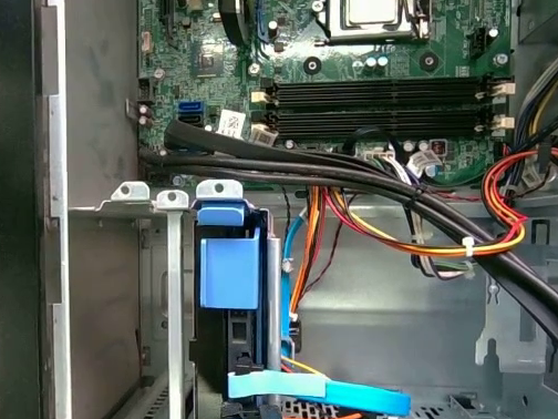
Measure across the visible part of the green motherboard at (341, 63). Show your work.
True size ~ 24.5 cm
Edges: (140, 63), (509, 63)
Size in the image = 509 - 140 = 369 px
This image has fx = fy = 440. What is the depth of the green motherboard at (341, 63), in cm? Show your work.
Distance = focal length * true size / size in the image = 440 * 24.5 / 369 = 29.2 cm
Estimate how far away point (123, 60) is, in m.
0.281
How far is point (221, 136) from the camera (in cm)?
23.5
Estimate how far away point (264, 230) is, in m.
0.174
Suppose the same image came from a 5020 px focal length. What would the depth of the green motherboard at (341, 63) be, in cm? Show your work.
Distance = focal length * true size / size in the image = 5020 * 24.5 / 369 = 333.3 cm
